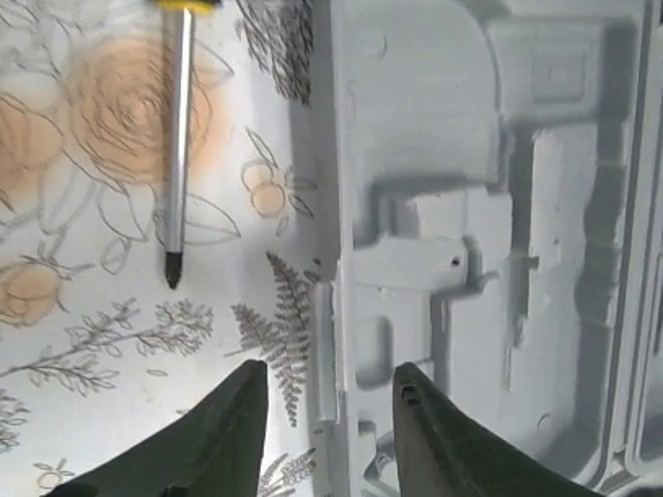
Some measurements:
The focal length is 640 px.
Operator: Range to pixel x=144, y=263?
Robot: 18.1 cm
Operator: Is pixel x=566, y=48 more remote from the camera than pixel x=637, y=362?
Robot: no
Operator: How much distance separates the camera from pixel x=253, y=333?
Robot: 20.0 cm
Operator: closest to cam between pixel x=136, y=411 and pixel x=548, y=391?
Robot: pixel x=136, y=411
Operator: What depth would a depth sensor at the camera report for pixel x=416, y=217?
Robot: 20.7 cm
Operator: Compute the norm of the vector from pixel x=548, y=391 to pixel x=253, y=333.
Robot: 13.3 cm
